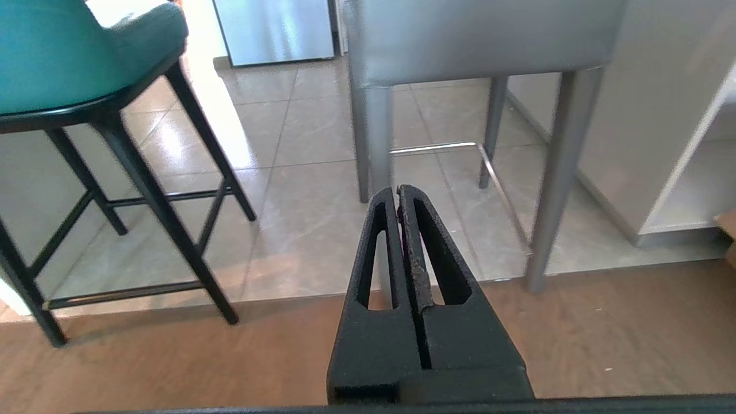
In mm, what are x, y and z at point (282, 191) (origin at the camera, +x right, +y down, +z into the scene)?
(-307, -55, 1277)

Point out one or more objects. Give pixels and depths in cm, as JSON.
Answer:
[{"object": "grey stool", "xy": [482, 34], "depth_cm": 51.6}]

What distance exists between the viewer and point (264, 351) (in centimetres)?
82.1

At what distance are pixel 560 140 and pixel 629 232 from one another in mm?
489

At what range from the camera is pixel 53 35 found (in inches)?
18.16

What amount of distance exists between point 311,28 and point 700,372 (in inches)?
87.81

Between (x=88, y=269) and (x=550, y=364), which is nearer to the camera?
(x=550, y=364)

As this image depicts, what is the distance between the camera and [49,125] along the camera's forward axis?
1.757 feet

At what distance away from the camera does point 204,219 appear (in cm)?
118.2

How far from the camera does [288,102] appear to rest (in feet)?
6.064

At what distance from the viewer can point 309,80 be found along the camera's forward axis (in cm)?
205.1

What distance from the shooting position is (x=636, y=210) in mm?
890

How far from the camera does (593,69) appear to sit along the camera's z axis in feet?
1.855

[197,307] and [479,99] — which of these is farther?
[479,99]

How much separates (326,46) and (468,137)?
122.2 cm

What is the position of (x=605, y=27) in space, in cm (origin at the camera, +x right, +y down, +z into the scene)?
(33.4, -25.8, 52.5)

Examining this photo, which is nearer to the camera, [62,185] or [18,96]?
[18,96]

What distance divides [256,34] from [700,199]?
217.8 cm
